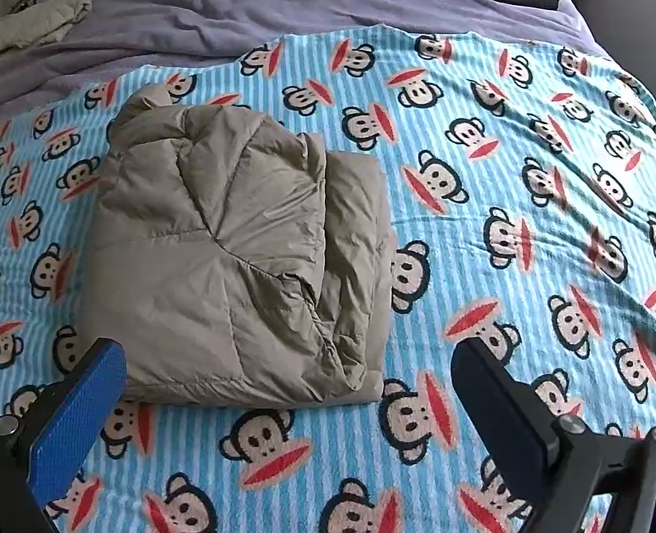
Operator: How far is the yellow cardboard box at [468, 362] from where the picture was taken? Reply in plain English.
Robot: This photo doesn't show any yellow cardboard box.
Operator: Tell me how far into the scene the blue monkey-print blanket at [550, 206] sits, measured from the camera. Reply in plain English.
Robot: Around 447 millimetres.
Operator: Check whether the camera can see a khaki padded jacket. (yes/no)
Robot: yes
